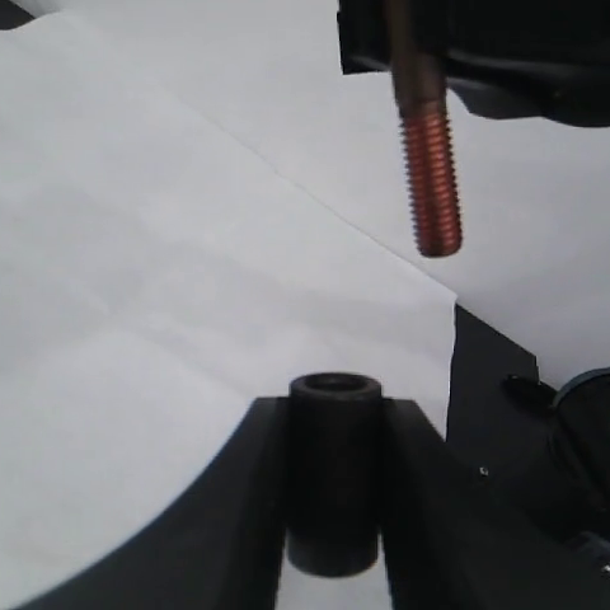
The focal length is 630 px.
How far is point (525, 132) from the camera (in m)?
0.641
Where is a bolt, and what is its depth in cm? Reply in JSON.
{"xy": [428, 178], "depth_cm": 16.1}
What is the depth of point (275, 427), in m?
0.101
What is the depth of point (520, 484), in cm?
47.5
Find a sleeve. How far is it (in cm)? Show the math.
Pixel: (333, 470)
Opposite edges: (333, 577), (336, 373)
Apparent size = sqrt((336 - 333)^2 + (577 - 373)^2) = 204 px
Physical size: about 3.5 cm
Depth = focal length * physical size / apparent size = 630 * 3.5 / 204 = 10.8 cm
